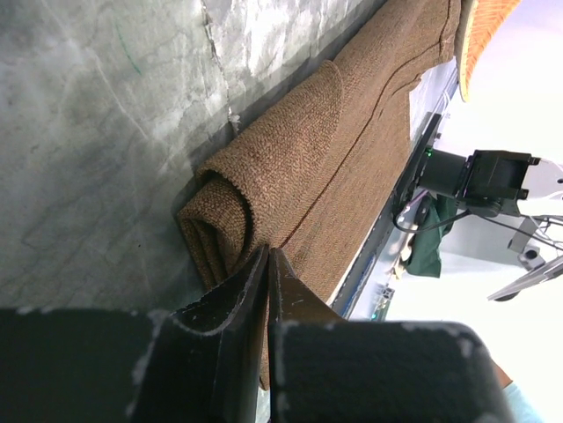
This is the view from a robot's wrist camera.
Q: How far ahead, along the approach direction, is the brown cloth at (302, 184) from the gripper fingers? Answer in millimetres. A rough figure will do. Answer in a sentence.
A: Only counting the approach direction, the brown cloth at (302, 184) is forward of the fingertip plane by 10 mm.
Q: How much do the fingers need to go left or right to get in line with the brown cloth at (302, 184)? Answer in millimetres. A rough figure will do. Answer in a sentence.
A: In the left-right direction, the brown cloth at (302, 184) is displaced from the claw by 14 mm right.
